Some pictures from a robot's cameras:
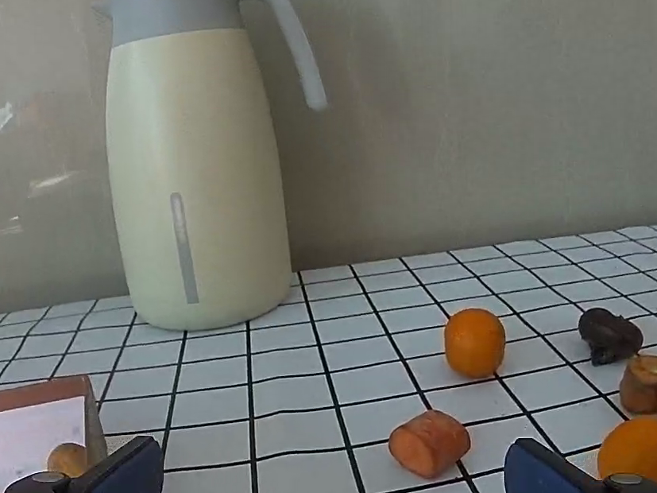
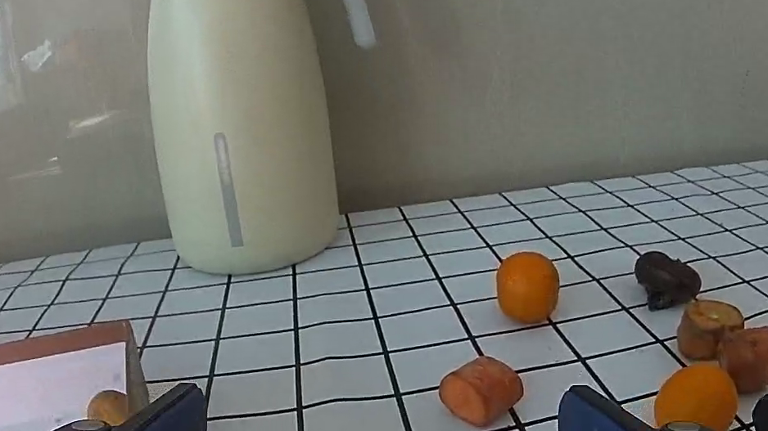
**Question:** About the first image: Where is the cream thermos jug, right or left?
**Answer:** left

